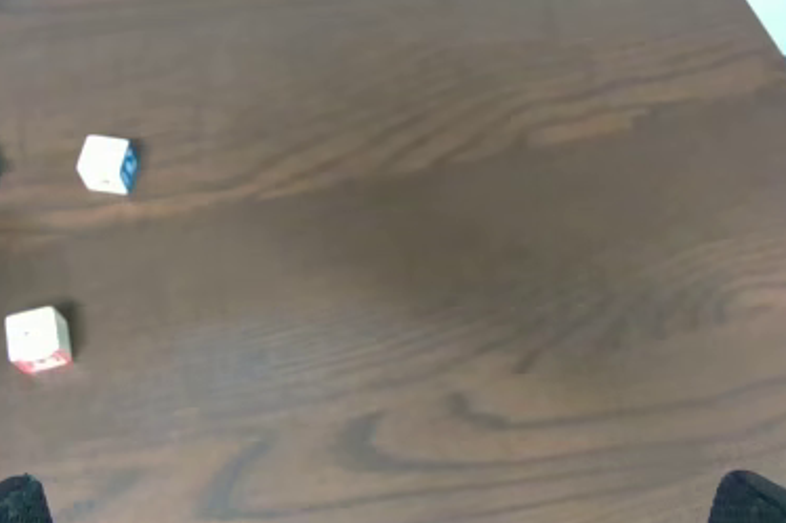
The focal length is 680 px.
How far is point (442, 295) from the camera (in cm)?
49.8
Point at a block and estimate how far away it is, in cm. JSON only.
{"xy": [36, 326], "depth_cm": 43.6}
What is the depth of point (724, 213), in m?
0.55
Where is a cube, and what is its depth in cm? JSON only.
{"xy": [108, 162], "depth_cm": 49.2}
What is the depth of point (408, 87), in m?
0.58
